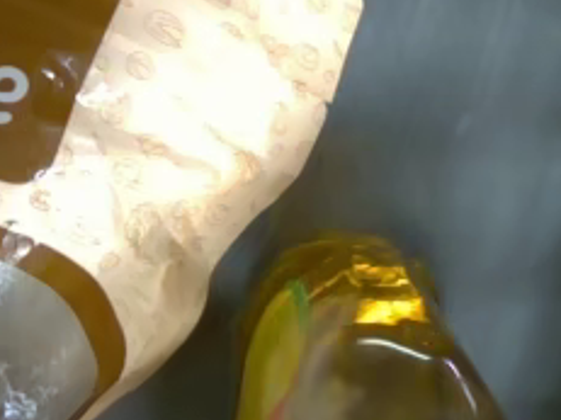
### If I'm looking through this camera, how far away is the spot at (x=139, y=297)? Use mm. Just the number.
155

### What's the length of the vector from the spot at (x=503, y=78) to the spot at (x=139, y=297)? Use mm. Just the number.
89

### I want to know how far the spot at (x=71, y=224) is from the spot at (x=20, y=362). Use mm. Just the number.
27

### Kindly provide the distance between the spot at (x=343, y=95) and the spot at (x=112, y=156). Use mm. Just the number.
53

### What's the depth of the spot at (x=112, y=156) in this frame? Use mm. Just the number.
143

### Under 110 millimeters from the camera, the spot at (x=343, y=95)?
Nope

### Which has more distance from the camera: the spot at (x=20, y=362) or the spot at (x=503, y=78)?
spot at (x=503, y=78)

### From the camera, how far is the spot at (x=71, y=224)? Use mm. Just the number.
141

